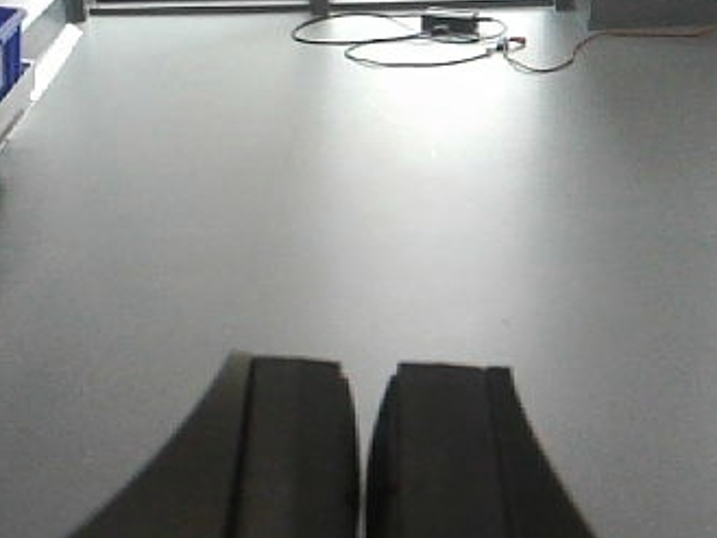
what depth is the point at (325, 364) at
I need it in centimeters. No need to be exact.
12 cm.
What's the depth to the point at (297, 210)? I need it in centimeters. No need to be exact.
225 cm.
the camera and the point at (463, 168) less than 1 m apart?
No.
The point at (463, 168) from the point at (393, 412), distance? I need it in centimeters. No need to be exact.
232 cm.
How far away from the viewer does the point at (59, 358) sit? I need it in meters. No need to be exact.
1.78 m.
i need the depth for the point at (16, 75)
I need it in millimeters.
2356 mm.
